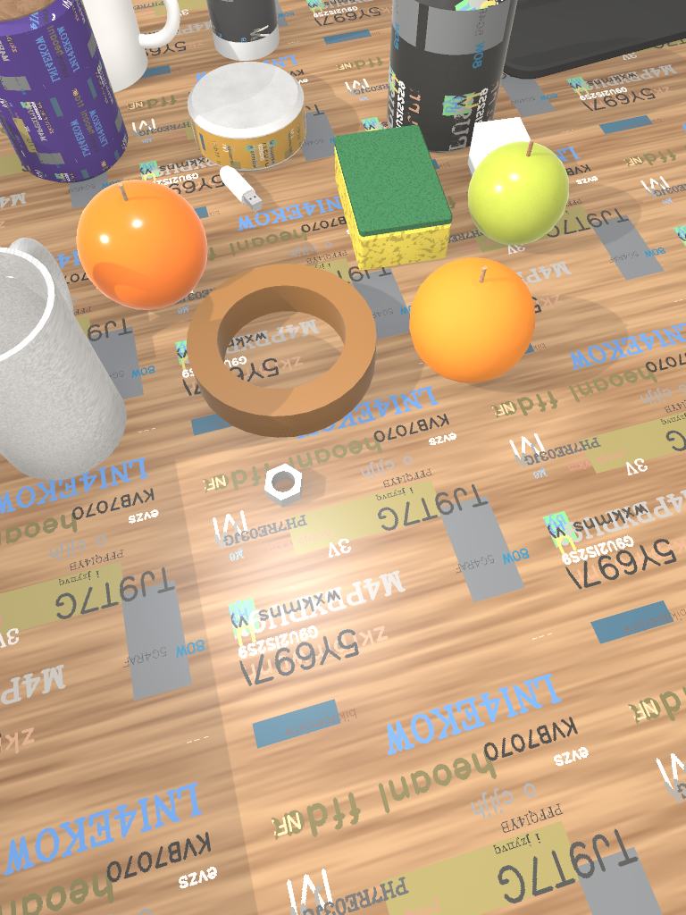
1. Find the distance between the can at pixel (247, 115) and the camera. (Unit: cm)
~46.0 cm
2. What's the z-distance of the plug at pixel (240, 188) from the camera in cm?
~46.1 cm
3. What is the distance between the camera and the mug at pixel (50, 373) in cm?
~30.4 cm
4. Need to know if the spot at (280, 415) is further from the camera than the spot at (321, 256).
no
5. From the camera, how far is the spot at (490, 112) in cm?
~47.5 cm
6. Quick one: depth of the spot at (147, 48) in cm?
~53.4 cm
